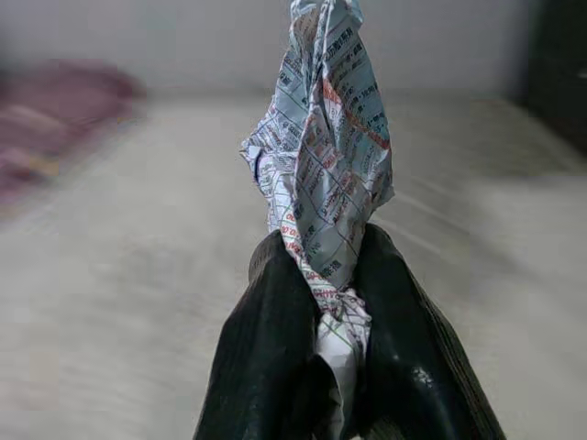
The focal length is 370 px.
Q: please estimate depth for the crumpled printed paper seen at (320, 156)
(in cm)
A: About 8.1 cm.
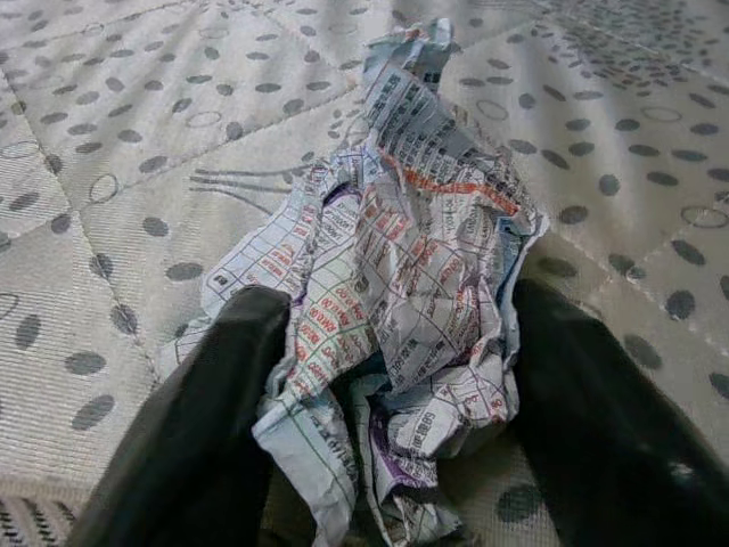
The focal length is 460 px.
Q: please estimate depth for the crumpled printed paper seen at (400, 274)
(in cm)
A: About 7.8 cm.
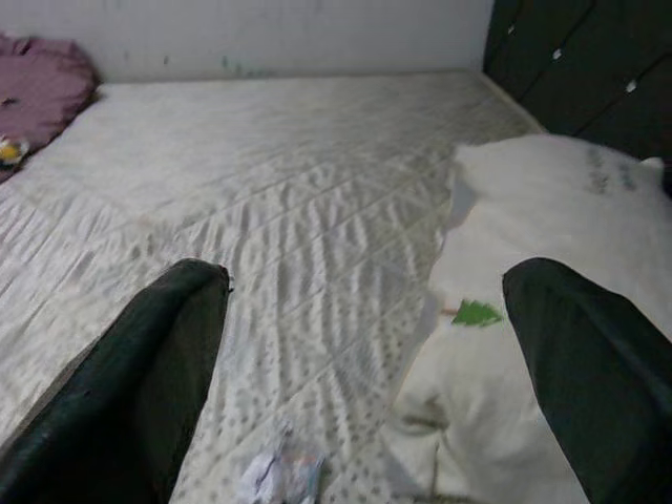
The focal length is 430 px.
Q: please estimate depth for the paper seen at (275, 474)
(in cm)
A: About 40.0 cm.
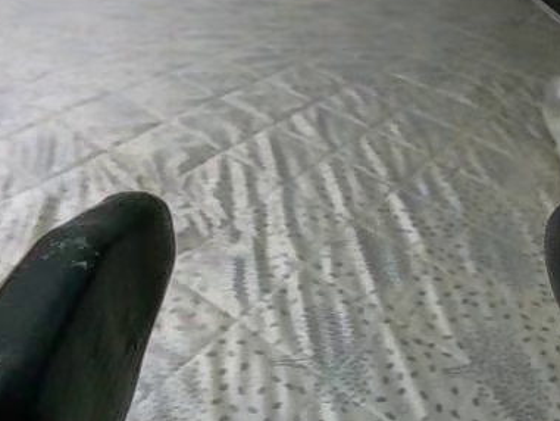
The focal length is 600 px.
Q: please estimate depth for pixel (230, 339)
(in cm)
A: About 51.7 cm.
